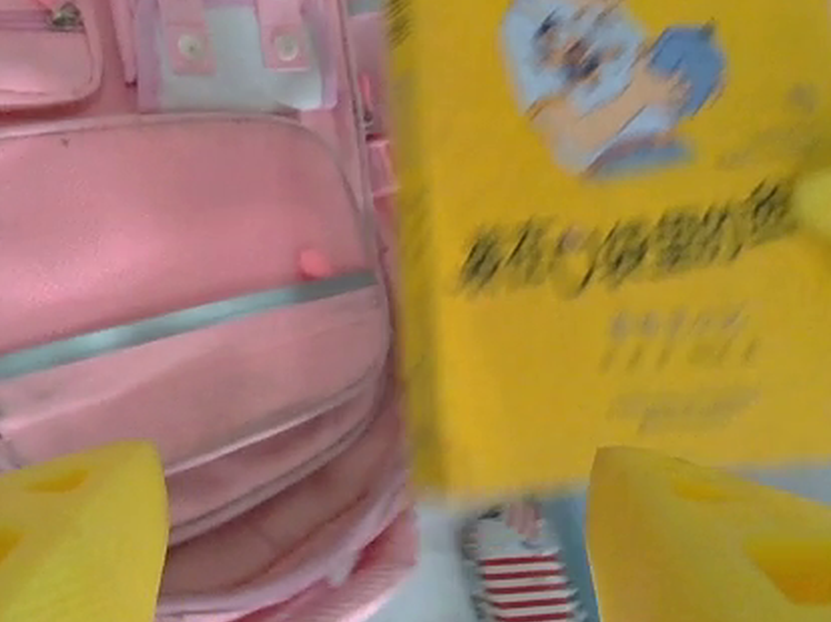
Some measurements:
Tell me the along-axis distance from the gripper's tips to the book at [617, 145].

Roughly 13.4 centimeters.

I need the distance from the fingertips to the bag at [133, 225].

Roughly 25.1 centimeters.

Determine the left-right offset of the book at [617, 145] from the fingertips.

6.4 centimeters right.

